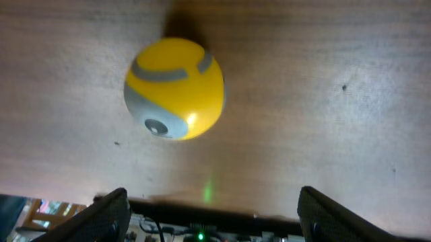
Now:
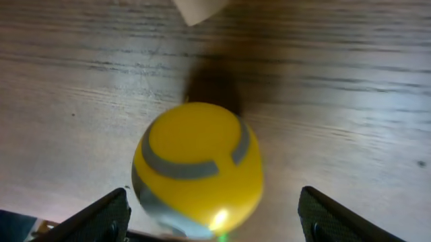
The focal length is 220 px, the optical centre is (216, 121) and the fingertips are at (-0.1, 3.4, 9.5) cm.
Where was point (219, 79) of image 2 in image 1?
[189, 21]
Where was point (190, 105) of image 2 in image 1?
[167, 40]
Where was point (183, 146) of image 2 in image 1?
[163, 63]
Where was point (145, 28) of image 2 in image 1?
out of view
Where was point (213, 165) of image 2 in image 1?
[183, 72]
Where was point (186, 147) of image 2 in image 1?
[165, 63]
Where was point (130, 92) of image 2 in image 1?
[118, 41]
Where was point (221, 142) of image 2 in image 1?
[191, 59]
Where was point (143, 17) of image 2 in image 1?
out of view
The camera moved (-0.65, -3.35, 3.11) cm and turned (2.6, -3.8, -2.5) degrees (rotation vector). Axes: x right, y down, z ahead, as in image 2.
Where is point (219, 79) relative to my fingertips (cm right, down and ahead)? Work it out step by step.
Same point in image 1: (189, 21)
Lens distortion: small
Without the rotation = (189, 21) rotated by (-2.6, 3.8, 2.5) degrees = (208, 33)
Parallax in y = 33 - 79 = -46 px
Pixels from centre = 33 - 121 = -88 px
Depth = (focal length * move down - pixels from centre * move ahead) / parallax = (220 * (-3.35) - (-88) * 3.11) / (-46) = (-737 - (-273.68)) / (-46) = -463.32 / (-46) = 10.1 cm
Right of the camera = (x - centre x) * depth / focal length = (219 - 216) * 10.1 / 220 = 0.1 cm
Down from the camera = (y - centre y) * depth / focal length = (79 - 121) * 10.1 / 220 = -1.9 cm
Offset = (right, down, depth) - fingertips = (0.1, -1.9, 10.1) - (-0.1, 3.4, 9.5) = (0.2, -5.3, 0.6) cm
Between the fingers? no
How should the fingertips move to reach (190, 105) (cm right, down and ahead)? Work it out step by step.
Same point in image 1: (167, 40)
Lens distortion: small
Without the rotation = (167, 40) rotated by (-2.6, 3.8, 2.5) degrees = (186, 50)
Parallax in y = 50 - 105 = -55 px
Pixels from centre = 50 - 121 = -71 px
Depth = (focal length * move down - pixels from centre * move ahead) / parallax = (220 * (-3.35) - (-71) * 3.11) / (-55) = (-737 - (-220.81)) / (-55) = -516.19 / (-55) = 9.4 cm
Right of the camera = (x - centre x) * depth / focal length = (190 - 216) * 9.4 / 220 = -1.1 cm
Down from the camera = (y - centre y) * depth / focal length = (105 - 121) * 9.4 / 220 = -0.7 cm
Offset = (right, down, depth) - fingertips = (-1.1, -0.7, 9.4) - (-0.1, 3.4, 9.5) = (-1.0, -4.1, -0.1) cm
Between the fingers? no
